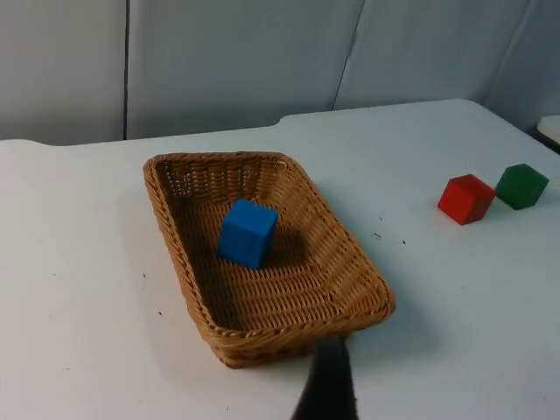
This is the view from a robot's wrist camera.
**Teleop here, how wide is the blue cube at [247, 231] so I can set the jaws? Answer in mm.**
I'd say 54mm.

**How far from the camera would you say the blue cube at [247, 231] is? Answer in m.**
Depth: 0.561m.

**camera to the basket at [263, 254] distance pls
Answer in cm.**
That's 58.1cm.

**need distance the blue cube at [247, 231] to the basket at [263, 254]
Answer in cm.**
approx 3.6cm

